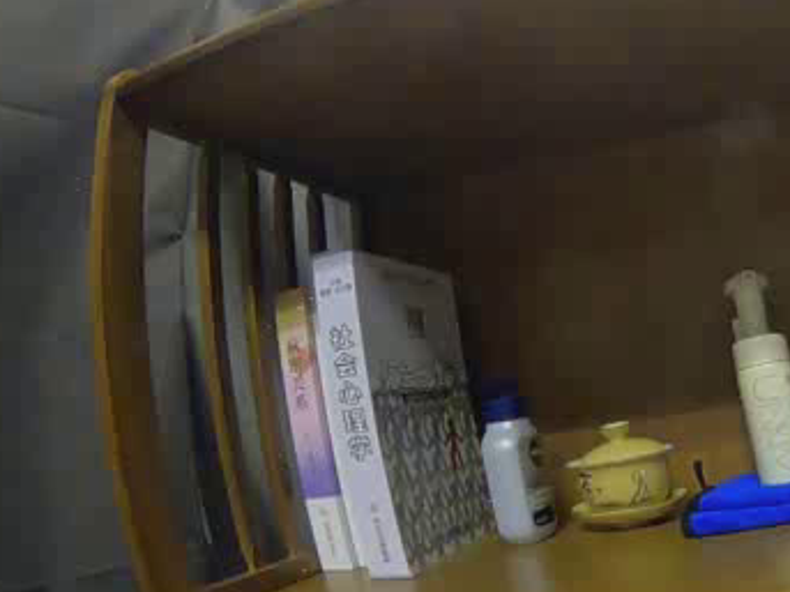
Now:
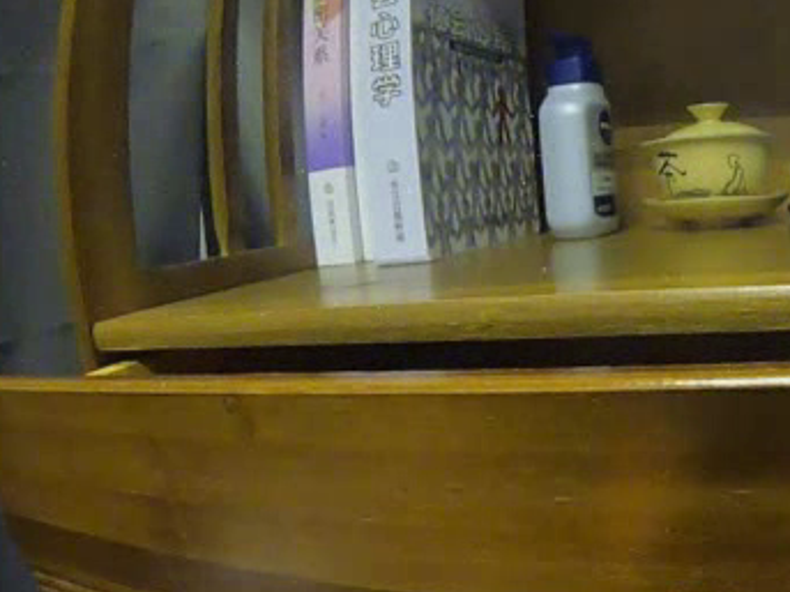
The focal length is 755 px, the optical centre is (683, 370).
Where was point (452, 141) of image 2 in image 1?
[416, 479]
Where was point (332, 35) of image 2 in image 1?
[308, 386]
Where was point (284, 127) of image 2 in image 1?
[279, 455]
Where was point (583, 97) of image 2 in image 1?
[515, 433]
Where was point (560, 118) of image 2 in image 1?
[499, 452]
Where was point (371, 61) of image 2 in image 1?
[344, 422]
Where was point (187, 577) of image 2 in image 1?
out of view
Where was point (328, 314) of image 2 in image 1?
out of view
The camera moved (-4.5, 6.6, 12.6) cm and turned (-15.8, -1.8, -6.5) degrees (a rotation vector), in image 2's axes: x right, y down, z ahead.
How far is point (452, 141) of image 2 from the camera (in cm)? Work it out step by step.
Match in image 1: (416, 479)
Lens distortion: too large to triangulate
Depth by eye ≈ 37.7 cm
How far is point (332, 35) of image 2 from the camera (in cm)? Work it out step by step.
Match in image 1: (308, 386)
Lens distortion: too large to triangulate
Depth by eye ≈ 36.1 cm
